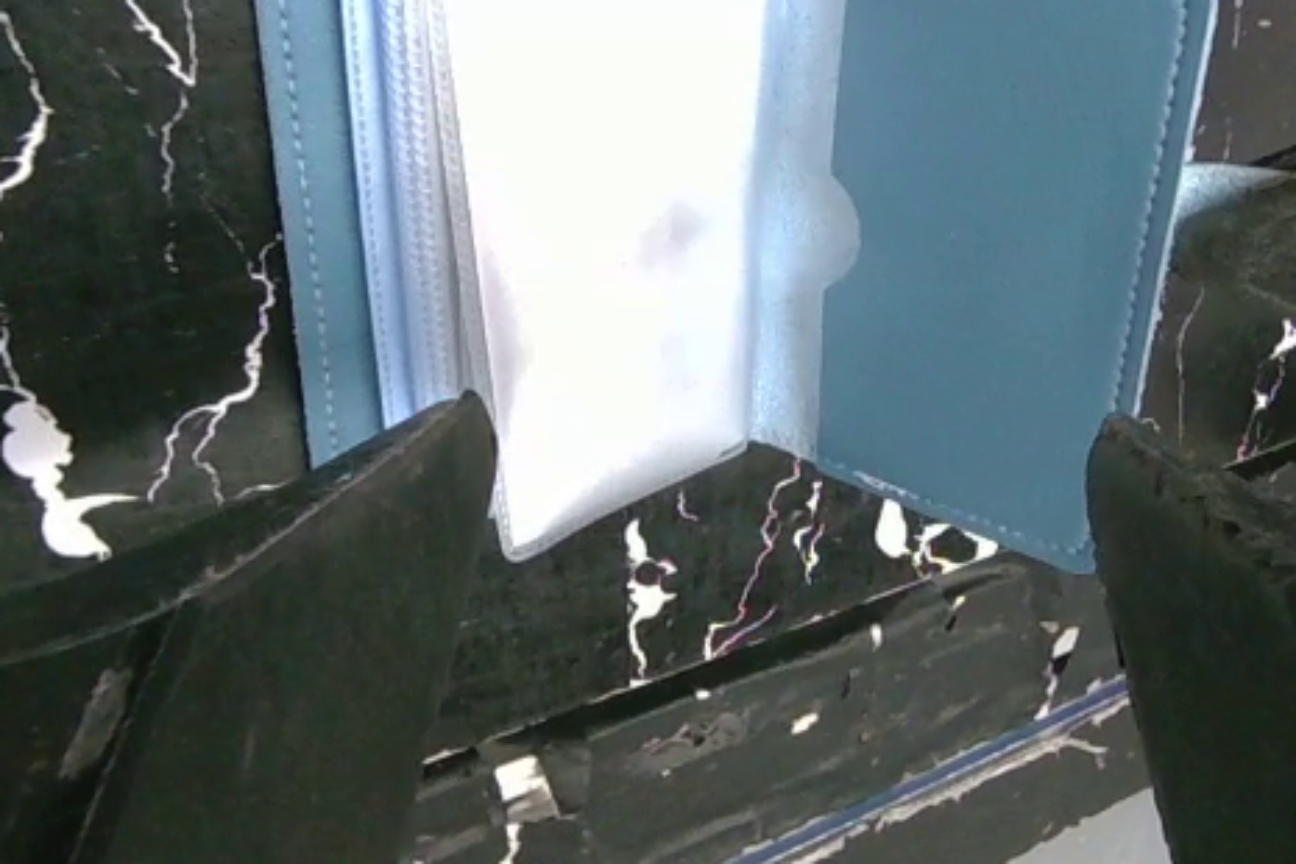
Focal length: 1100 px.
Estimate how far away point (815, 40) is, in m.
0.19
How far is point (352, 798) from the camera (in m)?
0.10
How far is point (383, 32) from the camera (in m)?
0.16
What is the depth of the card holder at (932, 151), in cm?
17.0
